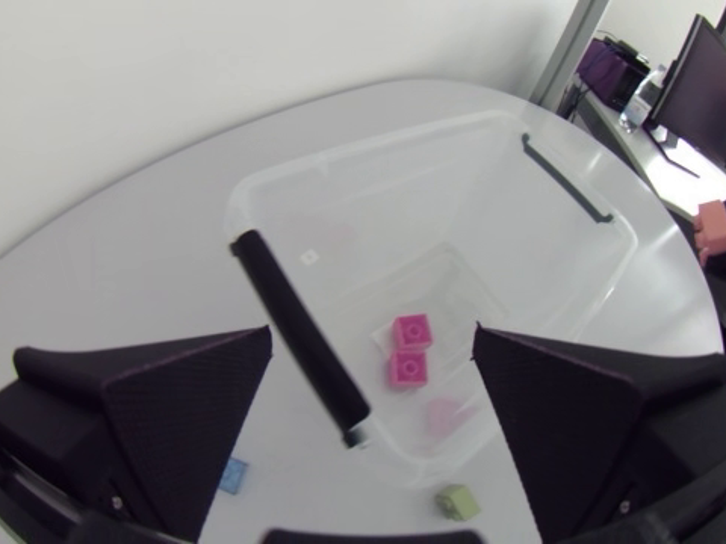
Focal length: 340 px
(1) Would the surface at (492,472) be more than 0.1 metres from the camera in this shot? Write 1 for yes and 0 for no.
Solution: 1
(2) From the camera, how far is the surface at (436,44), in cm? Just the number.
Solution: 65.1
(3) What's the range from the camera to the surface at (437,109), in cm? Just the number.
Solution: 59.9
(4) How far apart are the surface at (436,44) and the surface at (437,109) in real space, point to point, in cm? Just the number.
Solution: 21.5
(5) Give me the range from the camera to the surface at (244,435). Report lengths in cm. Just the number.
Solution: 26.7
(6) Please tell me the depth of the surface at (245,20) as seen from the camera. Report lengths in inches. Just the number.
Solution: 13.9
